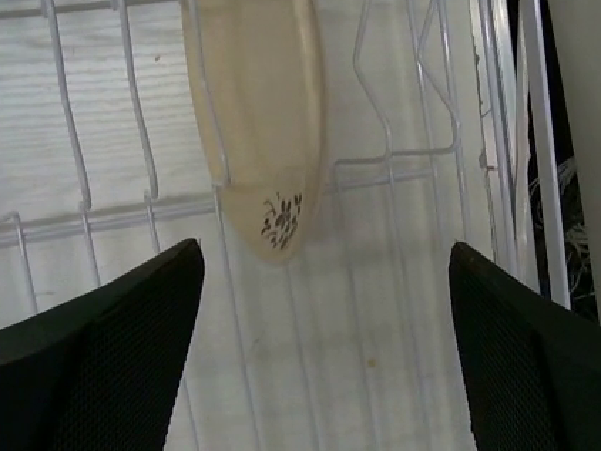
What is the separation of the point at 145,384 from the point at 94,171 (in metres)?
0.21

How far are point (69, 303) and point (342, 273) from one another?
221 mm

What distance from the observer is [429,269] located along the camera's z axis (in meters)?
0.32

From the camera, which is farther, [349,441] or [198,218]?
[349,441]

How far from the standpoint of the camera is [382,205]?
310 mm

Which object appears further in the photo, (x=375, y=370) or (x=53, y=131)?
(x=375, y=370)

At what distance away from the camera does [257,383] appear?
320 millimetres

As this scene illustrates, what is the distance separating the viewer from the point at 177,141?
0.966 ft

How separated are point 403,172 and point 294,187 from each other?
0.12 metres

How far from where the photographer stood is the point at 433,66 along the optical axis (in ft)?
0.98

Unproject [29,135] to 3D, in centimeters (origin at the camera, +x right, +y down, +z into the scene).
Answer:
(-13.5, -4.5, 28.8)

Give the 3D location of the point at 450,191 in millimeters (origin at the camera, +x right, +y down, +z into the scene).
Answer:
(86, -20, 313)

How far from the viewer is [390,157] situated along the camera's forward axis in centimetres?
30.5

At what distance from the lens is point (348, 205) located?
30.9 cm

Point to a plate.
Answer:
(257,84)

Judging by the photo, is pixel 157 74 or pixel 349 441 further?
pixel 349 441

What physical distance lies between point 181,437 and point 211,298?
81 millimetres

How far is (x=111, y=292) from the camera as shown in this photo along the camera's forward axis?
108 mm
